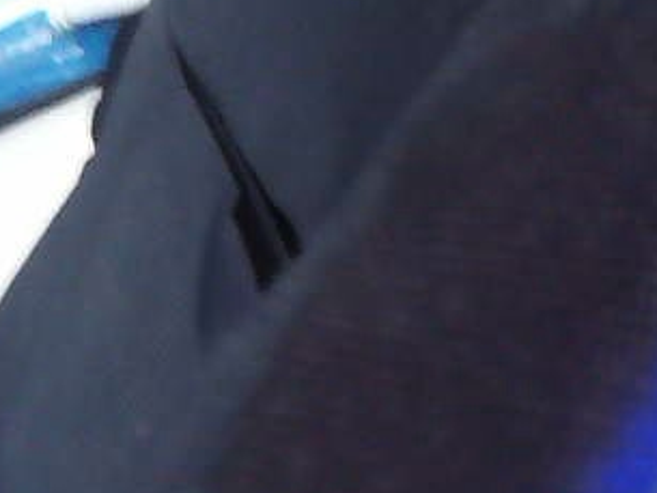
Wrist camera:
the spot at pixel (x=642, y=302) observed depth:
0.08 m
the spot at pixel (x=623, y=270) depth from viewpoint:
0.08 m
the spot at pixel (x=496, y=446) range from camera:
0.08 m
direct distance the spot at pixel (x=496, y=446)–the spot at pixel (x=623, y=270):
0.02 m
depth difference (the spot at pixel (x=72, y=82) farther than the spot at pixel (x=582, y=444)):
0.46 m
